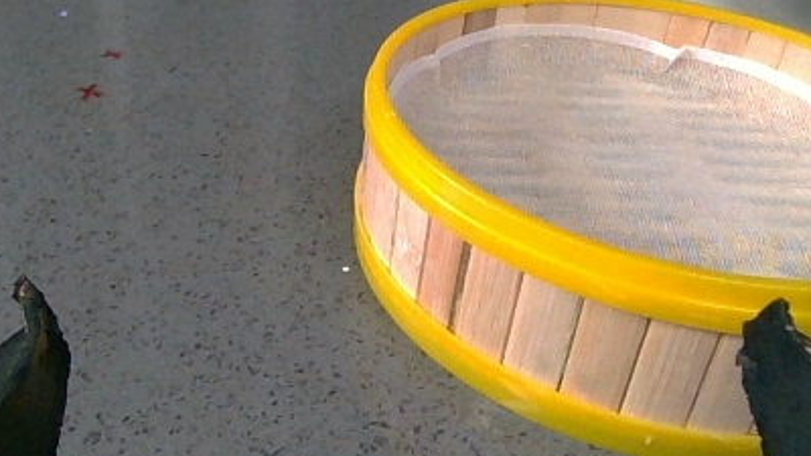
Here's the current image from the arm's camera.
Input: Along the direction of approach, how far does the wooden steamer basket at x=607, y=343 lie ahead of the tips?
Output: 0.09 m
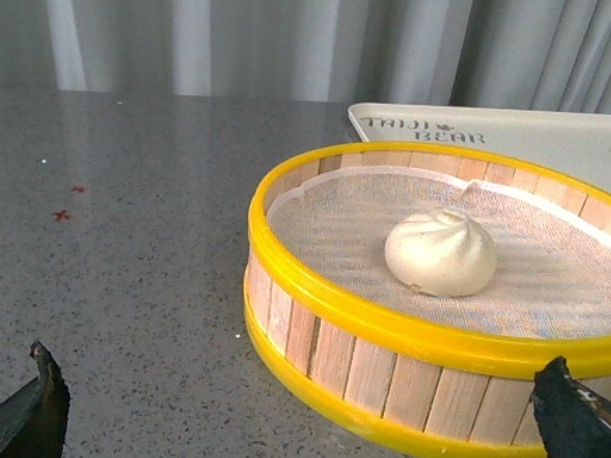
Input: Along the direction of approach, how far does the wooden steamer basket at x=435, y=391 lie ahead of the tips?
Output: 0.09 m
